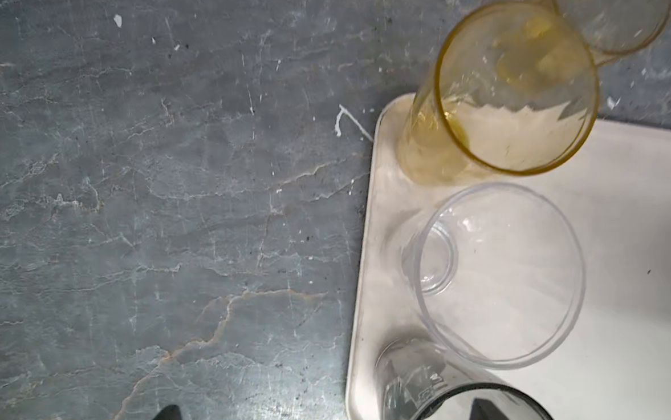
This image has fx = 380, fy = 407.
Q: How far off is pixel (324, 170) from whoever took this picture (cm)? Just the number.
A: 32.6
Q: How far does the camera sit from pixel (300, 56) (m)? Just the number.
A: 0.331
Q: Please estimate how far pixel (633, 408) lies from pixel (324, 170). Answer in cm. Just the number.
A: 31.9
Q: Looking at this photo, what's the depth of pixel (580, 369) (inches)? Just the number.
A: 12.8
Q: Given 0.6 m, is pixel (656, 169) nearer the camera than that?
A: yes
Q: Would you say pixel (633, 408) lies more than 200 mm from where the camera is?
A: yes
